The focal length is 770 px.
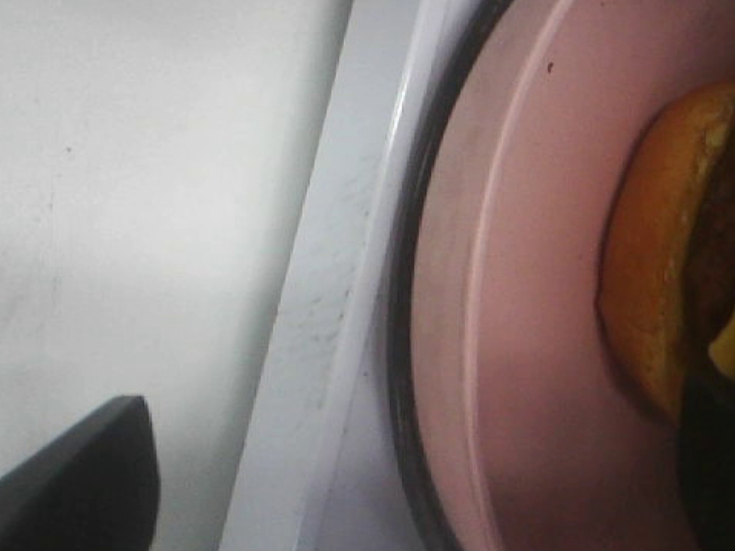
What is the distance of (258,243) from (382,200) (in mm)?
53

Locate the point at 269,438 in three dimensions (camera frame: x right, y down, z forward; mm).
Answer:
(-23, 38, 186)

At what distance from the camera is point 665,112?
0.210m

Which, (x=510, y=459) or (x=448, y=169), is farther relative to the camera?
(x=510, y=459)

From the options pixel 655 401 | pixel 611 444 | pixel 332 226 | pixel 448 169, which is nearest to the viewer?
pixel 448 169

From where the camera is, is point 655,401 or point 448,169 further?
point 655,401

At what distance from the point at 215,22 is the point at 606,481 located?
0.172m

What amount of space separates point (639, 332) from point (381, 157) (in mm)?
84

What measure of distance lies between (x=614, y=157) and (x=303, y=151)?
8.6 centimetres

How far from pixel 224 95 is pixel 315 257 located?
4.8 cm

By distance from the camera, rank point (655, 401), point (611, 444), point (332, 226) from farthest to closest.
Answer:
point (611, 444) → point (655, 401) → point (332, 226)

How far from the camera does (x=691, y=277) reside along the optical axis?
0.620 ft

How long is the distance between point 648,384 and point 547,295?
0.117ft

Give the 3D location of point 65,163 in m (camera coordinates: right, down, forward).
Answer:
(-0.067, -0.025, 0.175)

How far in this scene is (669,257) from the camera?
0.626ft

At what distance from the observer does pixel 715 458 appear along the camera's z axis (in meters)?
0.107

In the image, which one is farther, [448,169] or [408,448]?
[408,448]

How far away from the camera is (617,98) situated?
204mm

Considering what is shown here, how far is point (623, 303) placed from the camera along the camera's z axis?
20.1 centimetres

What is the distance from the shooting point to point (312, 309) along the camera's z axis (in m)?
0.181

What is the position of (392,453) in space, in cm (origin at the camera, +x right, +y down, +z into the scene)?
(0.6, 4.3, 18.7)

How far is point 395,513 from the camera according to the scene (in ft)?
0.636

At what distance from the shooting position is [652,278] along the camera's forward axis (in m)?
0.193
